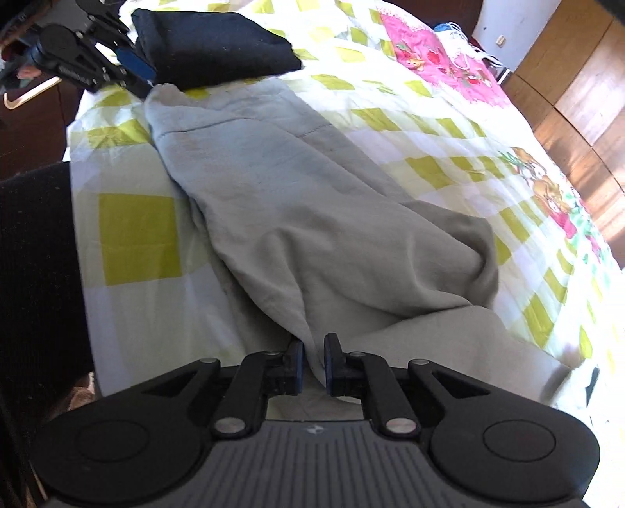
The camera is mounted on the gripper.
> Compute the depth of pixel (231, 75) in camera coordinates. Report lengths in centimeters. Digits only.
31.5
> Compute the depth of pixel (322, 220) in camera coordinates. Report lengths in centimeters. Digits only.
17.6
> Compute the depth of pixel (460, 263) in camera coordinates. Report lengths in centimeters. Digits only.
19.2
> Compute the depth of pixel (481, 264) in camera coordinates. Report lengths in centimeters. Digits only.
19.7
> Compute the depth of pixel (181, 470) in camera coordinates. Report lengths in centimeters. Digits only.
4.0
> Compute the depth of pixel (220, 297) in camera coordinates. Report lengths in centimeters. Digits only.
17.2
